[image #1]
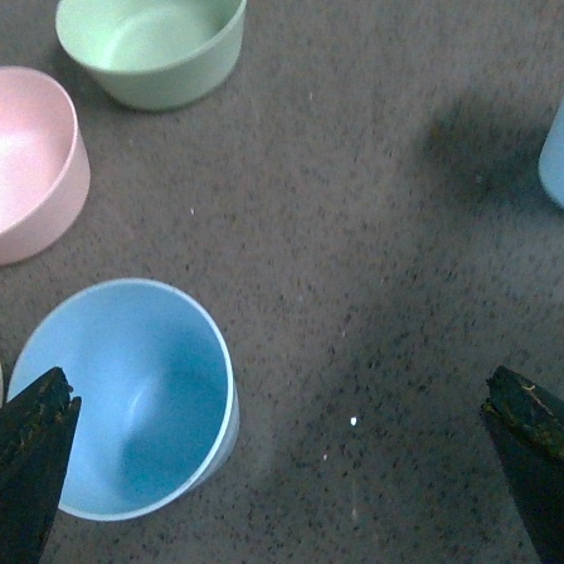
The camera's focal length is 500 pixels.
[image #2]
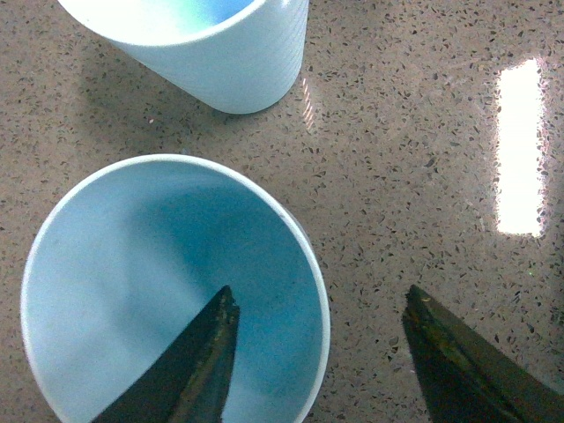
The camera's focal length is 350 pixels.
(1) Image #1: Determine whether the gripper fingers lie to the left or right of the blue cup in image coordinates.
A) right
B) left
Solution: A
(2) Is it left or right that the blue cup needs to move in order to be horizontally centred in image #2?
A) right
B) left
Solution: A
